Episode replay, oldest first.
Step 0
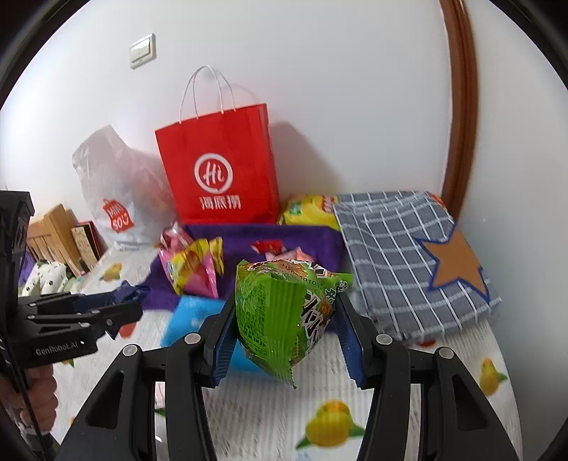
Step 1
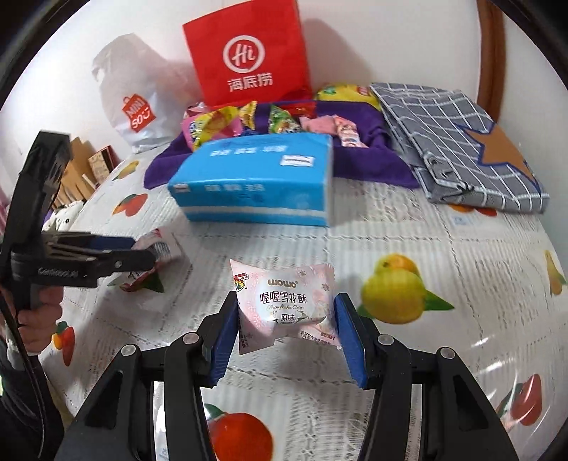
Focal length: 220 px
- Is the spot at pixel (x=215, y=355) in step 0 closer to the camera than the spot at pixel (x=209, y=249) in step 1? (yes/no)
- Yes
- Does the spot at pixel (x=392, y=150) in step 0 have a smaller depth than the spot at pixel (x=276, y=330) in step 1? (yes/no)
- No
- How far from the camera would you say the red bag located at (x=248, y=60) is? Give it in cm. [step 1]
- 30.5 centimetres
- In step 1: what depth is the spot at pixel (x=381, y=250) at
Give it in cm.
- 17.4 centimetres
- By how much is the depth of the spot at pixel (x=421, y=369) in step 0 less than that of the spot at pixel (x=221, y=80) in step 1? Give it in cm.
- 28.7 centimetres
